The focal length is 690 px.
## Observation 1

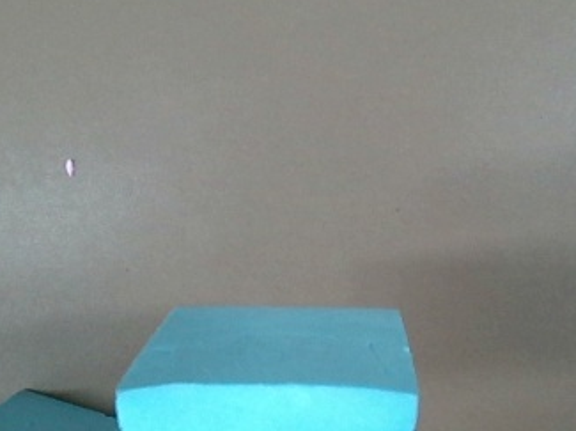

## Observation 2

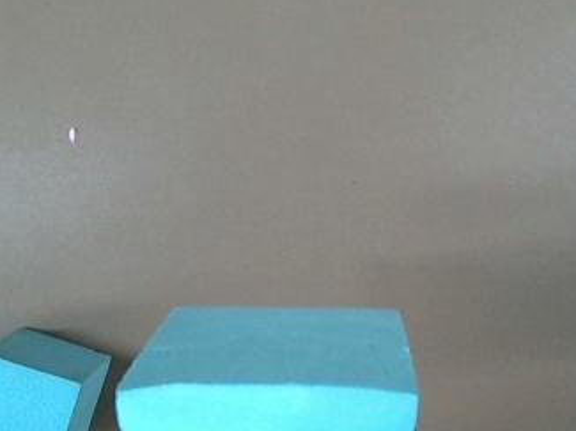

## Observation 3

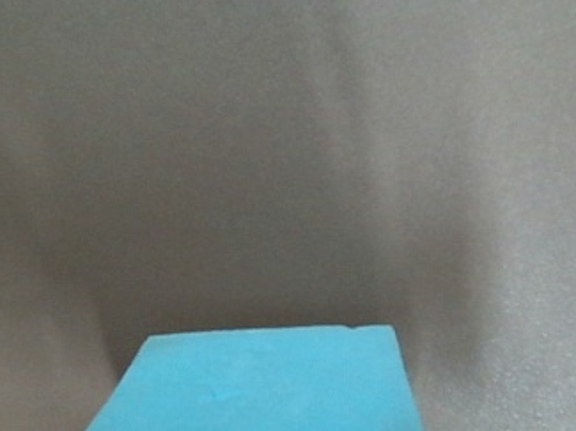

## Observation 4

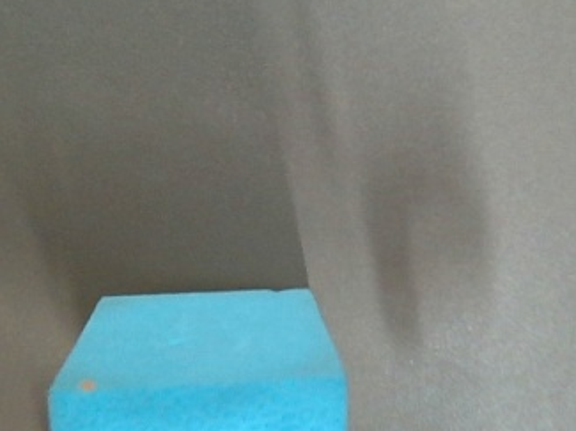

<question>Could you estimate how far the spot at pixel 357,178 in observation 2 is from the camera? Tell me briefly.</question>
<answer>0.422 metres or so.</answer>
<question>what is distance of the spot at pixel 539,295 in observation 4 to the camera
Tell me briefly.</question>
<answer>I'd say 0.191 metres.</answer>
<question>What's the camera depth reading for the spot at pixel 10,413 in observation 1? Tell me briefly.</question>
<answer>That's 0.344 metres.</answer>
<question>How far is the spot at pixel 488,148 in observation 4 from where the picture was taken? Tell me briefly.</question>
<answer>It's roughly 0.185 metres from the lens.</answer>
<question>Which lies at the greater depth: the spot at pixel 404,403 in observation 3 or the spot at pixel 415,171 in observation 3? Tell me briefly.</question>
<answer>The spot at pixel 415,171 in observation 3.</answer>
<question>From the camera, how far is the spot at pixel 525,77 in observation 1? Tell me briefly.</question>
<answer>Roughly 0.350 metres from the viewpoint.</answer>
